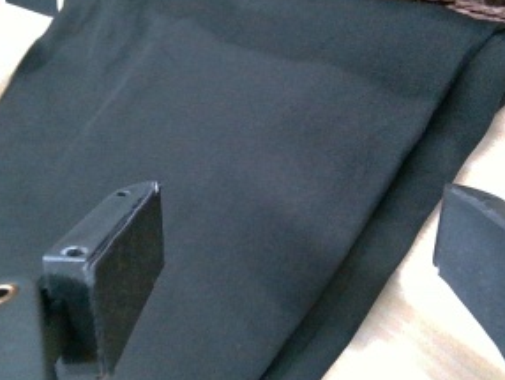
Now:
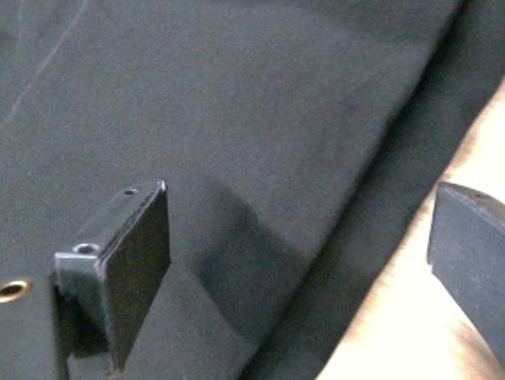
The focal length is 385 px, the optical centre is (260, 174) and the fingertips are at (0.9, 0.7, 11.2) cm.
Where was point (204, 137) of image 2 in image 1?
[254, 161]
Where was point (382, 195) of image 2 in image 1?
[397, 210]
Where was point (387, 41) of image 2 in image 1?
[403, 96]
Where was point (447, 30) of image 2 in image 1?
[447, 91]
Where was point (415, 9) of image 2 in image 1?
[424, 74]
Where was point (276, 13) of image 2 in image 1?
[316, 68]
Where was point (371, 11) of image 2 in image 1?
[391, 73]
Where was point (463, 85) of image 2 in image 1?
[460, 131]
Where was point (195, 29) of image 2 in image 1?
[247, 75]
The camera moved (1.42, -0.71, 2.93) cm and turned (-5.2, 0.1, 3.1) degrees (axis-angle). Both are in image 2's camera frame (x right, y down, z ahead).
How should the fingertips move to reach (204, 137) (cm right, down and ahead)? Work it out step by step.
In image 1: (254, 161)
Lens distortion: small
Without the rotation = (254, 161) rotated by (5.2, -0.1, -3.1) degrees = (252, 126)
Shift in x = 252 − 204 = 48 px
Pixels from centre = 252 − 260 = -8 px
Depth = (focal length × move right − pixels from centre × move ahead) ÷ shift = (385 × 1.42 − (-8) × 2.93) ÷ 48 = (546.7 − (-23.44)) ÷ 48 = 570.14 ÷ 48 = 11.9 cm
Right of the camera = (x − centre x) × depth ÷ focal length = (204 − 260) × 11.9 ÷ 385 = -1.7 cm
Down from the camera = (y − centre y) × depth ÷ focal length = (137 − 174) × 11.9 ÷ 385 = -1.1 cm
Offset = (right, down, depth) − fingertips = (-1.7, -1.1, 11.9) − (0.9, 0.7, 11.2) = (-2.6, -1.8, 0.7) cm
Between the fingers? maybe
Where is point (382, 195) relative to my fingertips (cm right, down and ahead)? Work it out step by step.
In image 1: (397, 210)
Lens distortion: small
Without the rotation = (397, 210) rotated by (5.2, -0.1, -3.1) degrees = (397, 168)
Shift in y = 168 − 195 = -27 px
Pixels from centre = 168 − 174 = -6 px
Depth = (focal length × move down − pixels from centre × move ahead) ÷ shift = (385 × (-0.71) − (-6) × 2.93) ÷ (-27) = (-273.35 − (-17.58)) ÷ (-27) = -255.77 ÷ (-27) = 9.5 cm
Right of the camera = (x − centre x) × depth ÷ focal length = (382 − 260) × 9.5 ÷ 385 = 3.0 cm
Down from the camera = (y − centre y) × depth ÷ focal length = (195 − 174) × 9.5 ÷ 385 = 0.5 cm
Offset = (right, down, depth) − fingertips = (3.0, 0.5, 9.5) − (0.9, 0.7, 11.2) = (2.1, -0.2, -1.7) cm
Between the fingers? maybe
